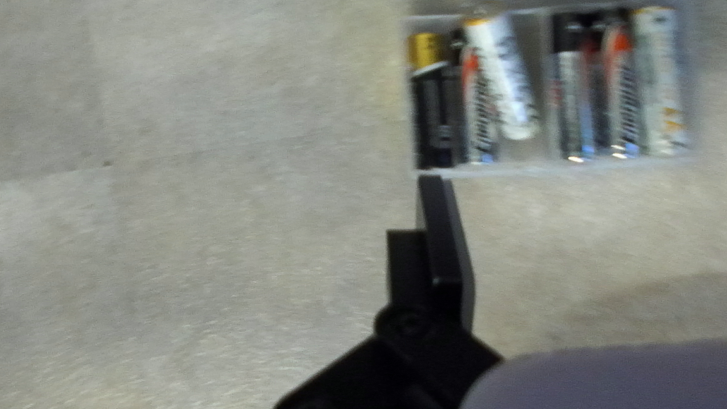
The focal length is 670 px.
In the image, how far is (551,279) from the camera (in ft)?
0.819

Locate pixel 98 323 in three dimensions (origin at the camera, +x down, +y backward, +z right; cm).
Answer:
(4.6, -26.3, -10.4)

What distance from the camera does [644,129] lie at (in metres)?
0.217

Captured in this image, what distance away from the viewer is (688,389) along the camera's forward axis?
0.076 m

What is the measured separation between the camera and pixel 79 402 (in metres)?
0.265

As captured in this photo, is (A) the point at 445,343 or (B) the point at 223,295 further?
(B) the point at 223,295

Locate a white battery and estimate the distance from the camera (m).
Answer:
(501, 72), 0.218 m

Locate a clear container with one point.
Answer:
(542,161)

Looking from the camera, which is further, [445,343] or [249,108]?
[249,108]

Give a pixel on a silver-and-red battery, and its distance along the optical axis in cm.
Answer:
(479, 110), 23.3 cm

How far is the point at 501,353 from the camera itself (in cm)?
25.2

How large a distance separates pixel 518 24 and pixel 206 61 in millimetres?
118

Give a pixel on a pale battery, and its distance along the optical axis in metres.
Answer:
(660,78), 0.214 metres

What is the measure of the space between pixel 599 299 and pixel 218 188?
15.0 centimetres

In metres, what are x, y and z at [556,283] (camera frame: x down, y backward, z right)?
(0.029, -0.249, 0.072)

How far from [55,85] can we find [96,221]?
56mm

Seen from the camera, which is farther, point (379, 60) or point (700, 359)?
point (379, 60)

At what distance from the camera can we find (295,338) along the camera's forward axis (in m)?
0.258

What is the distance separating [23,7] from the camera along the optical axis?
25.8 cm

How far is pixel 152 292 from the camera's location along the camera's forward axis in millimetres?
261

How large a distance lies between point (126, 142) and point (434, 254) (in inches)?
7.03
